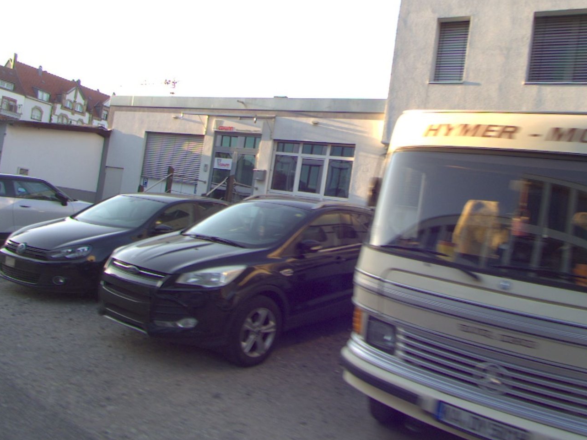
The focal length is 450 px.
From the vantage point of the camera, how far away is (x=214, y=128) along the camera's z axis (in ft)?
52.3

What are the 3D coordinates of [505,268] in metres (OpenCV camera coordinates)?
(1.31, 0.29, 2.68)

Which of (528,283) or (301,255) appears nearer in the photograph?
(528,283)

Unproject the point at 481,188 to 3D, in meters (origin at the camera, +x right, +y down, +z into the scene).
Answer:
(1.87, -0.31, 4.36)

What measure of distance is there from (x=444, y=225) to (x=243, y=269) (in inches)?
97.1

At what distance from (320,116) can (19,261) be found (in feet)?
31.9

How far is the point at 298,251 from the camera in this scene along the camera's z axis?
4926mm

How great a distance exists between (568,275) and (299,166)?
12.3m

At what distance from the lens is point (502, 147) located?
9.36 feet

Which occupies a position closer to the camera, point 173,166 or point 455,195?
point 455,195

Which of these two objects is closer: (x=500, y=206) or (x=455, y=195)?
(x=500, y=206)

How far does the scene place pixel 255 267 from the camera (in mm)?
4406

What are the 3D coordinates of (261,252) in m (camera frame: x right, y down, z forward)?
(-0.33, 0.32, 4.62)

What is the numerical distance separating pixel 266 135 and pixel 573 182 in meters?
12.6

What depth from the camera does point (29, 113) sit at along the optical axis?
82.0 meters

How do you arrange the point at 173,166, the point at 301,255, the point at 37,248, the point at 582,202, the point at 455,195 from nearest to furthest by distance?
the point at 582,202
the point at 455,195
the point at 301,255
the point at 37,248
the point at 173,166

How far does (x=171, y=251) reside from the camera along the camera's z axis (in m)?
4.48

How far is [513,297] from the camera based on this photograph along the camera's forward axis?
2.48 metres

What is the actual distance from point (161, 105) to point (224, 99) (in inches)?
115

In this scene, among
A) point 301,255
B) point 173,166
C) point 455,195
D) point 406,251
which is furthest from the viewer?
point 173,166

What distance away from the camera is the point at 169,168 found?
48.3ft

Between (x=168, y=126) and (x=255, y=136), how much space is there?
12.9ft

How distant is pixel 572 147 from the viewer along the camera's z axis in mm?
2650
